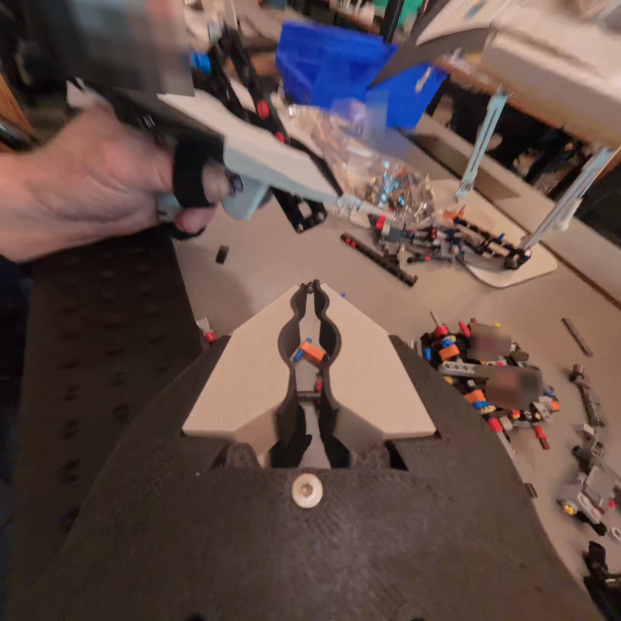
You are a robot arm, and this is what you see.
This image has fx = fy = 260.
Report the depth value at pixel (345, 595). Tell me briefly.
Estimated at 38 millimeters.

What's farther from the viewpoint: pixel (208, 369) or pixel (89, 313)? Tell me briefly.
That's pixel (89, 313).

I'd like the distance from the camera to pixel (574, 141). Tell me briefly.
1410 millimeters from the camera.

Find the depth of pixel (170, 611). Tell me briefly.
Estimated at 37 millimeters.

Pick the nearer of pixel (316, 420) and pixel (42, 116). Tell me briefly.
Pixel (316, 420), I think.

